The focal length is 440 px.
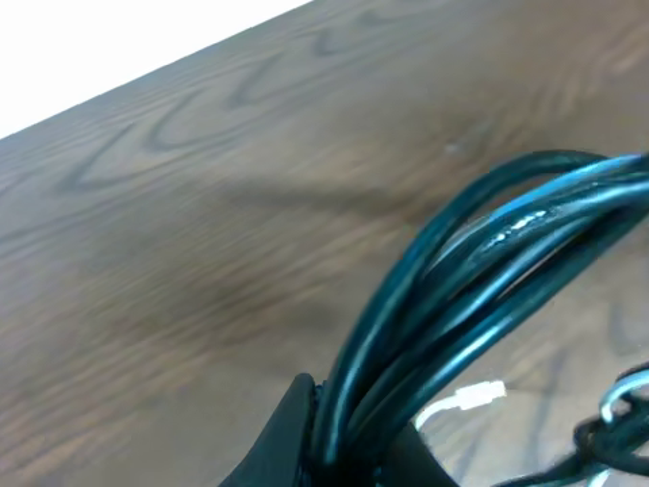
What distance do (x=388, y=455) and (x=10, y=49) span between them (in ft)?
1.750

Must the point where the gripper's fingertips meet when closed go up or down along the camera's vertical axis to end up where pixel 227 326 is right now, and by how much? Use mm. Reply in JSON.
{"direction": "down", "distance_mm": 40}

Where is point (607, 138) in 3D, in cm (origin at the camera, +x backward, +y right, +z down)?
(-50.0, 33.3, -12.3)

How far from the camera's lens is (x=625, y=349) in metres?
0.384

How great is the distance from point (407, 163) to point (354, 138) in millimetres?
66

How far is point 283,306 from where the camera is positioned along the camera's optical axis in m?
0.401

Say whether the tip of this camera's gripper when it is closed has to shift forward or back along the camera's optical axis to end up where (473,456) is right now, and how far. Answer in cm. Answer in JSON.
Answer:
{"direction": "forward", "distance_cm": 24.8}

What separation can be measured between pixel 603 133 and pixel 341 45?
0.340 metres

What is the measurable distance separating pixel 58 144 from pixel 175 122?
0.125 metres

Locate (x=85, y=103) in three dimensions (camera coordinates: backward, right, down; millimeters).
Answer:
(-513, -275, -161)

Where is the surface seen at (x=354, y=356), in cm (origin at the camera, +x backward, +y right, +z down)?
(-7.6, 0.5, 2.0)

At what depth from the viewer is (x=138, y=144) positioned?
1.593ft

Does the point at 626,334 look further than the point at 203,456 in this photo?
Yes

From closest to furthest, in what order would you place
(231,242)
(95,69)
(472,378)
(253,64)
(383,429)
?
(383,429), (472,378), (231,242), (95,69), (253,64)

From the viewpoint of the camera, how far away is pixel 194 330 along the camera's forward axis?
389 mm

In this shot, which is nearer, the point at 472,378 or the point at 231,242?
the point at 472,378

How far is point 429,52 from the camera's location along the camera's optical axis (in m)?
0.564

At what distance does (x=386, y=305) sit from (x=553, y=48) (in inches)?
25.21

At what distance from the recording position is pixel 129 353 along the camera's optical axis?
37.9 centimetres

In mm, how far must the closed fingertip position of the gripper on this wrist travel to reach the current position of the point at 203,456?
296

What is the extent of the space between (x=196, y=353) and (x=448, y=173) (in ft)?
1.021

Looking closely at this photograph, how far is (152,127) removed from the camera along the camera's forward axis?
0.497 meters

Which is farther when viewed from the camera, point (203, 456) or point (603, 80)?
point (603, 80)

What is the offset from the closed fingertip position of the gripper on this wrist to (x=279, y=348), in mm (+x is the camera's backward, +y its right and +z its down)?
(-288, -42, 57)

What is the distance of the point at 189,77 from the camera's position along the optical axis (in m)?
0.535

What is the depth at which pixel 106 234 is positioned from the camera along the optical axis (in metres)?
0.433

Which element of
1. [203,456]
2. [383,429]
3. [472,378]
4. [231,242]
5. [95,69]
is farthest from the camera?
[95,69]
